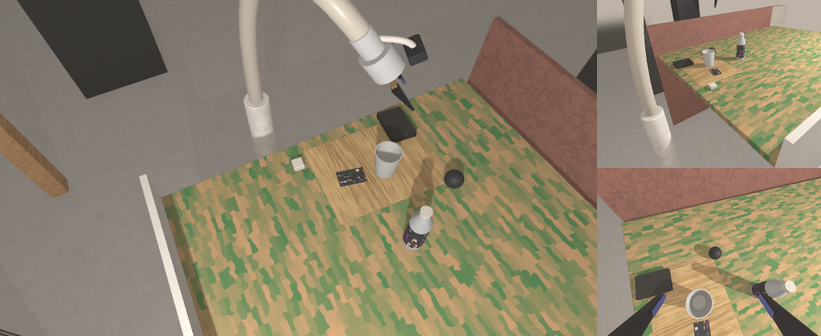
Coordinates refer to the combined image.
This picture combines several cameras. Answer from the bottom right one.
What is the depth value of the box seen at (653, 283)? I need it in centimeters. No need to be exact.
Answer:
That's 39 centimeters.
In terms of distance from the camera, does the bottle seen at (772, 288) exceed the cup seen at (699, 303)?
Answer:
no
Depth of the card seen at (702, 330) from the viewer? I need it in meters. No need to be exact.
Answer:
0.37 meters from the camera.
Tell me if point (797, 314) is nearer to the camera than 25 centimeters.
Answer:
no
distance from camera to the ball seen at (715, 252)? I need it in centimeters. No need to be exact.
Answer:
43 centimeters from the camera.
